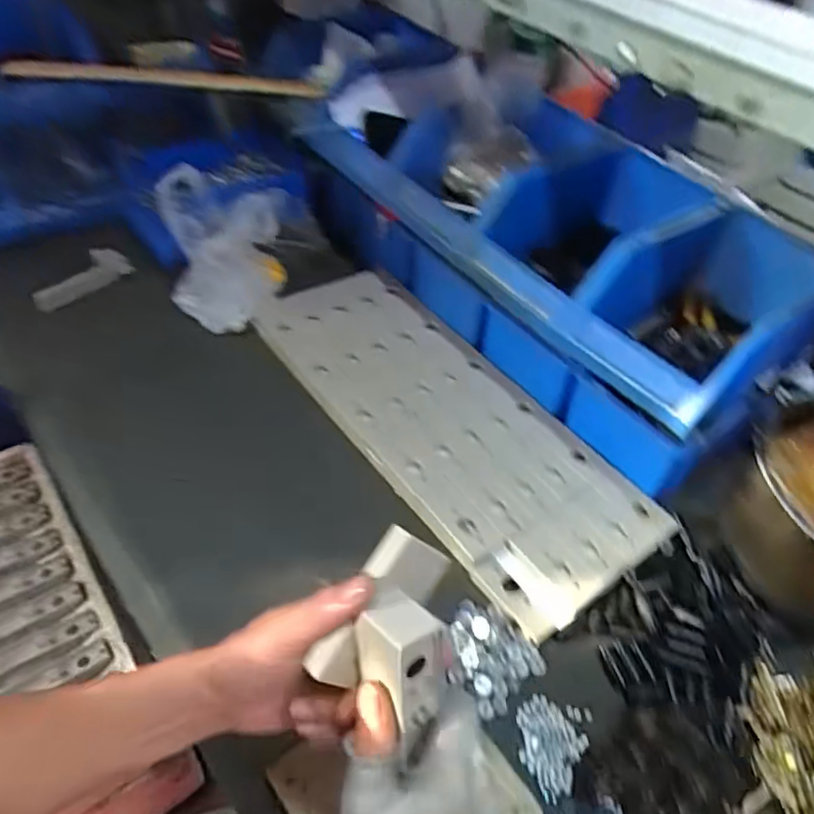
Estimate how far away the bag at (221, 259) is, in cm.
77.3
